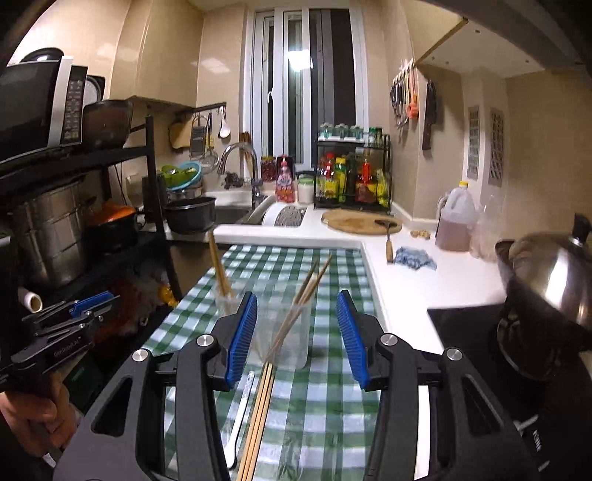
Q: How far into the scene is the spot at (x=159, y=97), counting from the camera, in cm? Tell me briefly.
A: I'd estimate 85.5 cm.
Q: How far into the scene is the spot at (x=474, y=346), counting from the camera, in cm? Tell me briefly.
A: I'd estimate 28.6 cm.
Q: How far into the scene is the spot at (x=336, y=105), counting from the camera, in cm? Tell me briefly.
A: I'd estimate 120.2 cm.
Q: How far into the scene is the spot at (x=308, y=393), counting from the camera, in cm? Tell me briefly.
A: I'd estimate 31.1 cm.
